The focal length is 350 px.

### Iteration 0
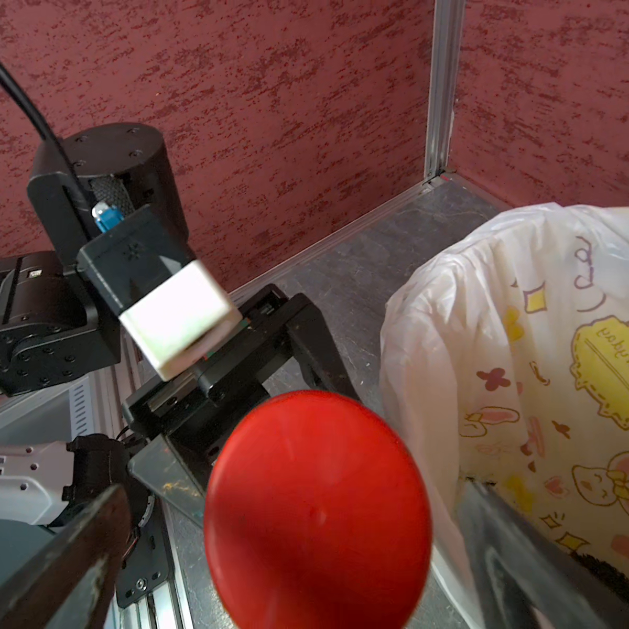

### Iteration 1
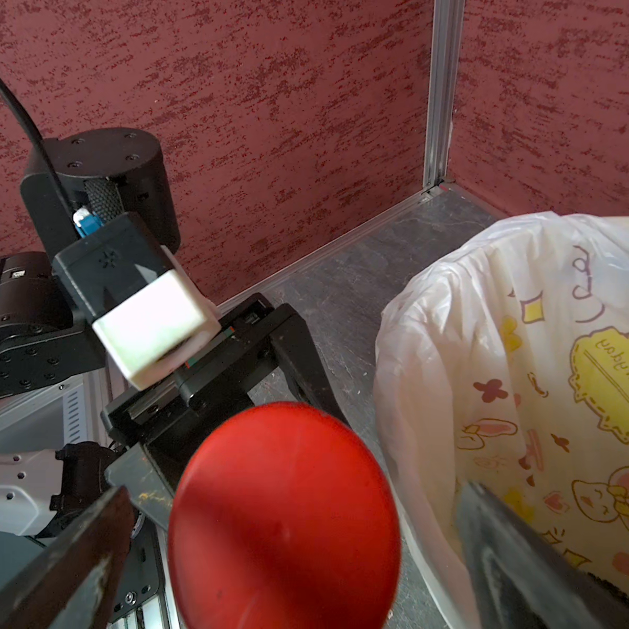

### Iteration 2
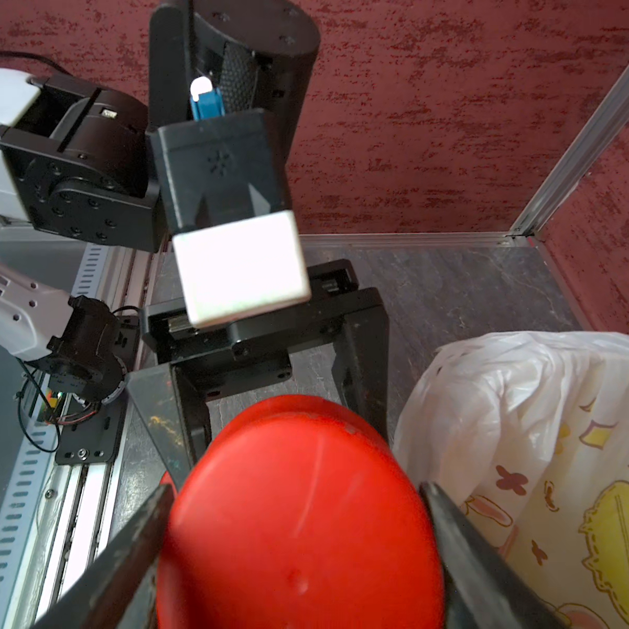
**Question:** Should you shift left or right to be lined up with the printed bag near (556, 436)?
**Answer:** right

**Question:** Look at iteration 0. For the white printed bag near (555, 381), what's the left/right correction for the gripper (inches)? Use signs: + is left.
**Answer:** -8.1

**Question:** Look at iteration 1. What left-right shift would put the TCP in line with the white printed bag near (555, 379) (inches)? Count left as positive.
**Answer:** -7.8

